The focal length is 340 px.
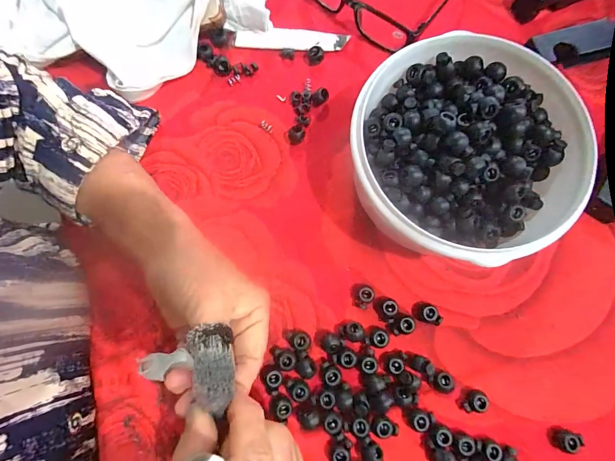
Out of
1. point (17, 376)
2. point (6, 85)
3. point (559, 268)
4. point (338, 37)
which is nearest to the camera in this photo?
point (17, 376)

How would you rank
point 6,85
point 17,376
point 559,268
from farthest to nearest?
point 559,268, point 6,85, point 17,376

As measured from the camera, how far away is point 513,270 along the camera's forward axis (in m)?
0.283

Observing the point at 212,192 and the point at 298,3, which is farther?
the point at 298,3

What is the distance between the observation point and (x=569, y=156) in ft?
0.834

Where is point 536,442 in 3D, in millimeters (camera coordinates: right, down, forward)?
(171, 159, 255)

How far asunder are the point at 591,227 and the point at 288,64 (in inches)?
12.07

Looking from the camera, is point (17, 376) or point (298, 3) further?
point (298, 3)

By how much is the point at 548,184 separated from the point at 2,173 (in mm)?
399

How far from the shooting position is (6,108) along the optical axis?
22.9 centimetres

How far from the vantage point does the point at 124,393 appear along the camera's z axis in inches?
10.06

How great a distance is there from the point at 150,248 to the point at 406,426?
22.7cm

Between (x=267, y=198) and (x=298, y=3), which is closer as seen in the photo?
(x=267, y=198)

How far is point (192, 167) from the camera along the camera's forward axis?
299mm

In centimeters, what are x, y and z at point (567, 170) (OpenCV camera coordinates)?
(19.3, -4.5, 25.3)

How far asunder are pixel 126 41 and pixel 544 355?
0.431 metres

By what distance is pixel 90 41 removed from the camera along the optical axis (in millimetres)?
283

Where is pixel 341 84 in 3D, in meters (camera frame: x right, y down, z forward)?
(0.032, -0.137, 0.320)

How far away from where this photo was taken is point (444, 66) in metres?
0.259

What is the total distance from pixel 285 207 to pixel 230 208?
4.7 centimetres

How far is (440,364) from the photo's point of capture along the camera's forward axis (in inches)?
10.62

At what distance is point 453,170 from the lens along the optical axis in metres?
0.239

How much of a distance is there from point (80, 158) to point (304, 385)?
23.2cm
